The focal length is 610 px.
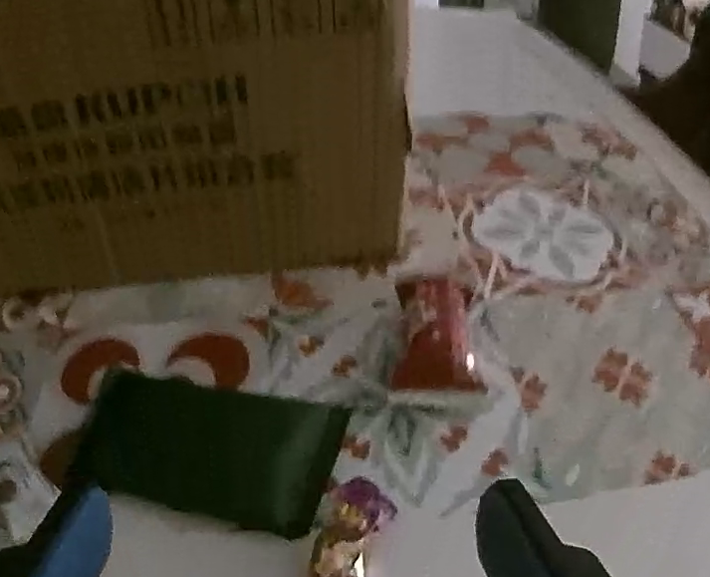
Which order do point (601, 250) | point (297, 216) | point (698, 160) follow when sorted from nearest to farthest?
point (297, 216) → point (601, 250) → point (698, 160)

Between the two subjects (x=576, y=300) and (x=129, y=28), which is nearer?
(x=129, y=28)

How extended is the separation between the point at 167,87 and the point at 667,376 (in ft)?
0.727

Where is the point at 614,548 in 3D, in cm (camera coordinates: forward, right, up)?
(16.9, 8.4, -8.0)

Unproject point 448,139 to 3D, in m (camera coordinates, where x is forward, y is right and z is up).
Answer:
(0.376, 0.060, 0.094)

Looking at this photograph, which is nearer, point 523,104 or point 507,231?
point 507,231

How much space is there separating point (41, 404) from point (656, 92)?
612 mm

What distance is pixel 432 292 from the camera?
23.4 cm

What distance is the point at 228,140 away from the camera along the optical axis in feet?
0.737

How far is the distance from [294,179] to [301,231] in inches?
1.04

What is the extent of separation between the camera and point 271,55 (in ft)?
0.673

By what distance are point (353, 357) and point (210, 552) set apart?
93 millimetres

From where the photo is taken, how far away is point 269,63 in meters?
0.206

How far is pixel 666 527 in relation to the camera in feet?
0.568

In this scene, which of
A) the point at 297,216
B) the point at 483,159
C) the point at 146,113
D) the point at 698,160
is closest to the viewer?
the point at 146,113

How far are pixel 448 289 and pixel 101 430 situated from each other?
0.138 m

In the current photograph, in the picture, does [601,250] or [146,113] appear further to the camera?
[601,250]

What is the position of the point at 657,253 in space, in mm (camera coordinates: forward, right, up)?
(287, 155, 19)

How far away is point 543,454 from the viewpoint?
0.198 m

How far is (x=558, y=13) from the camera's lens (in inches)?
118.73

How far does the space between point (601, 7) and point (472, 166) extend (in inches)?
109.55

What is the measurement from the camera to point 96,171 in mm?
223

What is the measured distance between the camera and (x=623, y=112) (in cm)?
42.0
